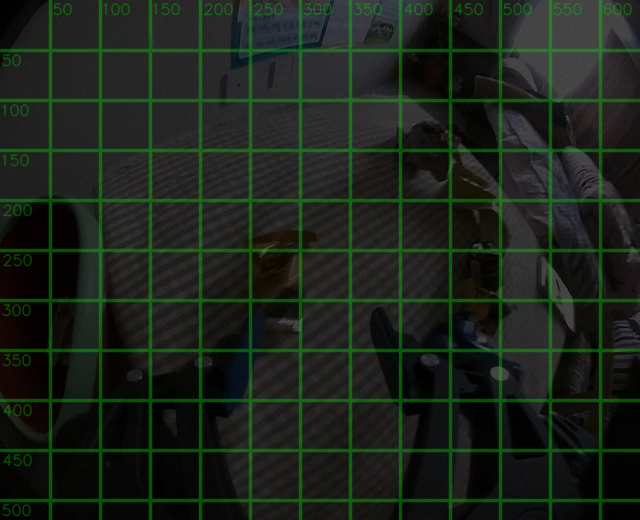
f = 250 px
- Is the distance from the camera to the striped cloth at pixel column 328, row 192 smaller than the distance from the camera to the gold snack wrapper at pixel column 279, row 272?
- no
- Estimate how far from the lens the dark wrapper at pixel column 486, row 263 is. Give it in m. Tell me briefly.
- Approximately 0.208 m.
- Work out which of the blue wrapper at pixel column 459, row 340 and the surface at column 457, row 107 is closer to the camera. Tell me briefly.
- The nearer one is the blue wrapper at pixel column 459, row 340.
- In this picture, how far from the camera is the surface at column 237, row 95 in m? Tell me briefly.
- Roughly 0.520 m from the viewpoint.
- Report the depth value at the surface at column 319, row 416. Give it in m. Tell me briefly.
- 0.143 m, roughly.
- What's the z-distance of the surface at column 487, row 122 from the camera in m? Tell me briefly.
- 1.499 m or so.
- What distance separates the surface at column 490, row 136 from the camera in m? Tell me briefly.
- Roughly 1.436 m.
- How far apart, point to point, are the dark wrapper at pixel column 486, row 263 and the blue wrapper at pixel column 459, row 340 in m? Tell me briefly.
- The distance is about 0.112 m.
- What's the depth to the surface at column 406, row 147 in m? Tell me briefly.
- Estimated at 0.261 m.
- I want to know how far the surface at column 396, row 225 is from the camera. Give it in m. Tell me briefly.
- Its depth is about 0.235 m.
